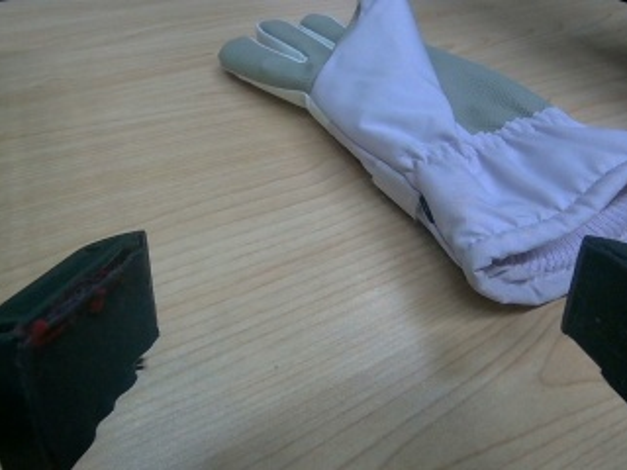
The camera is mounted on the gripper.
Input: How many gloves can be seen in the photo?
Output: There is one glove.
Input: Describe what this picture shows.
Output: A white and grey-green glove with a wide cuff lies on a light wood-grain surface, with the dark jaws of a gripper at the left and right edges.
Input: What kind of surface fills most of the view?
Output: A light wood-grain tabletop
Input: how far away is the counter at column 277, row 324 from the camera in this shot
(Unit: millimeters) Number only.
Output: 144
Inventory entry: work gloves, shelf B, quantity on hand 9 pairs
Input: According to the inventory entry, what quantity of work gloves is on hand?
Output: 9 pairs
